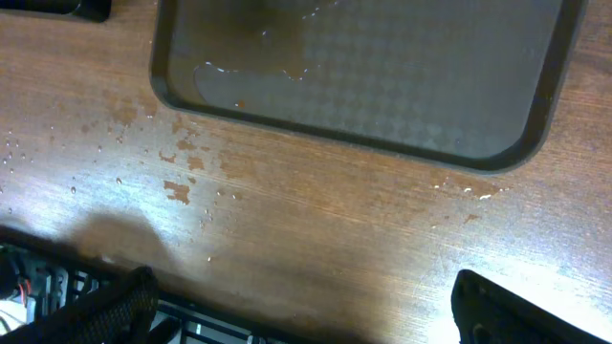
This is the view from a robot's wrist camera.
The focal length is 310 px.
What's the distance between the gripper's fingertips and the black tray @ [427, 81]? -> The black tray @ [427, 81] sits 268 millimeters from the gripper's fingertips.
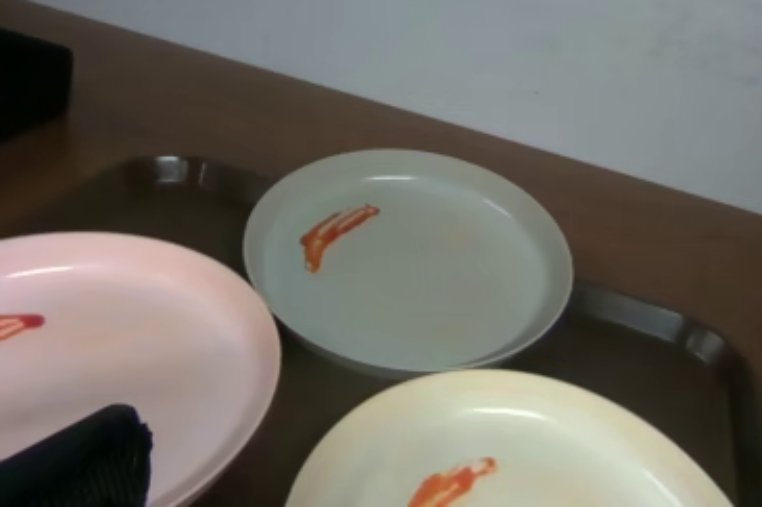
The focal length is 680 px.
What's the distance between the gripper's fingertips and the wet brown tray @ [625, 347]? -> The wet brown tray @ [625, 347] sits 324 millimeters from the gripper's fingertips.
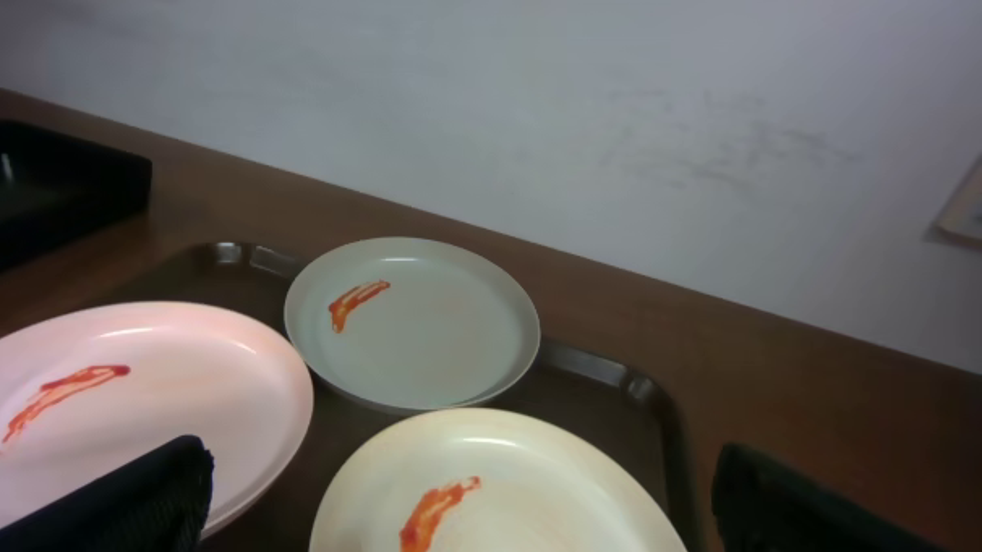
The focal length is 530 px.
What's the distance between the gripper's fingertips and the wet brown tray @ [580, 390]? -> The wet brown tray @ [580, 390] sits 324 millimeters from the gripper's fingertips.
